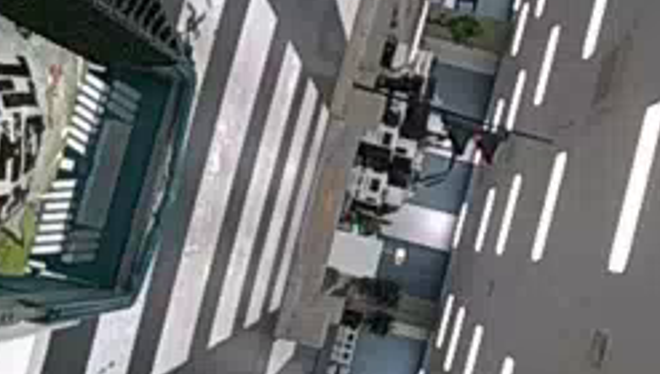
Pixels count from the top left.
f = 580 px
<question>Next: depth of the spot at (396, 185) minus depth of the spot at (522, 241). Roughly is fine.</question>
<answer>roughly 2.8 m</answer>
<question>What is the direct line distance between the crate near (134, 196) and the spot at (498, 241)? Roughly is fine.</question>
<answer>roughly 9.0 m</answer>
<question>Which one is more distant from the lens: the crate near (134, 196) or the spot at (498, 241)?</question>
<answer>the spot at (498, 241)</answer>
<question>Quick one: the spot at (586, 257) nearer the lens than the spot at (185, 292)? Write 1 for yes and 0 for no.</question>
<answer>0</answer>
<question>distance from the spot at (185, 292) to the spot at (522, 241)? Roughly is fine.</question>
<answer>roughly 5.2 m</answer>
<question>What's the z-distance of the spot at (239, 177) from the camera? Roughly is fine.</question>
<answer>roughly 3.9 m</answer>
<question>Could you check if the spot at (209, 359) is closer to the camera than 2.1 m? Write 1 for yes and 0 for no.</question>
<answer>0</answer>
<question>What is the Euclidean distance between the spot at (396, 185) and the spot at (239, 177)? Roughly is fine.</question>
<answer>roughly 6.5 m</answer>
